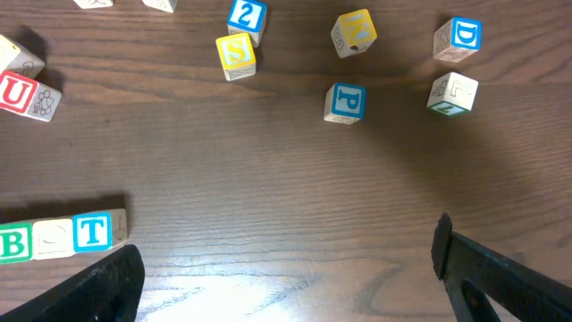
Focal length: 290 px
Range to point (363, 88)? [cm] Maybe 26.6 cm.
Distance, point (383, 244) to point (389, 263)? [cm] My estimate is 1.9 cm.
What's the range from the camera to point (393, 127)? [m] Around 0.298 m.
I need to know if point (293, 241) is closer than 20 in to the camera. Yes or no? Yes
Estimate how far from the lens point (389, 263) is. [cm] It's roughly 28.7 cm from the lens.
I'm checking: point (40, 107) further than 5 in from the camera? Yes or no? Yes
